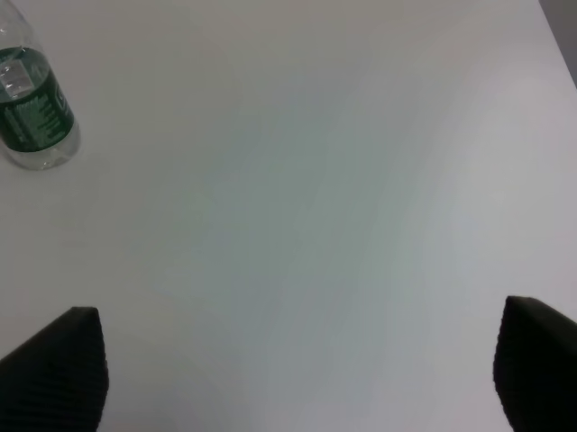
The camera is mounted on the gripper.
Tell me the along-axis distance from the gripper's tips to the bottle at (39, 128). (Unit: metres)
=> 0.250 m.
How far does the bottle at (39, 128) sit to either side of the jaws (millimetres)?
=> 163 mm to the left.
